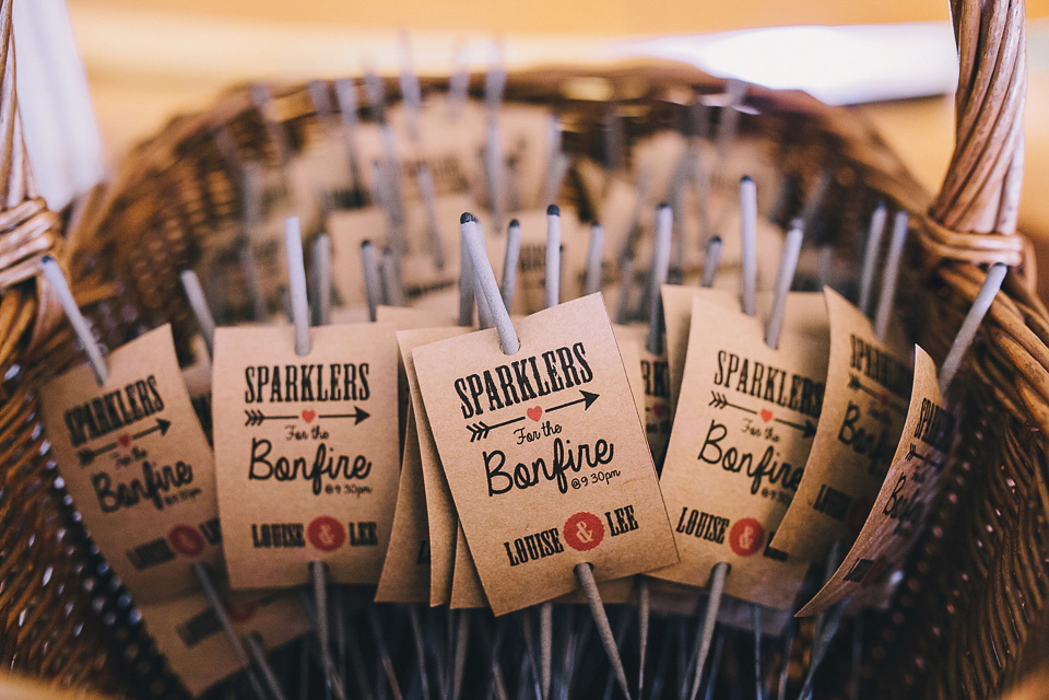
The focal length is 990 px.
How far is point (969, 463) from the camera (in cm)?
33.7
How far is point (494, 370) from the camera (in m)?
0.282
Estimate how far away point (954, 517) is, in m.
0.342
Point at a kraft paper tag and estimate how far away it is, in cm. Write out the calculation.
Location: (544, 454)
Edges: (516, 325), (575, 587)
Size in the image = sqrt((575 - 516)^2 + (587 - 325)^2) = 269 px
Real size ≈ 7.8 cm
Depth = focal length * real size / size in the image = 990 * 7.8 / 269 = 28.7 cm
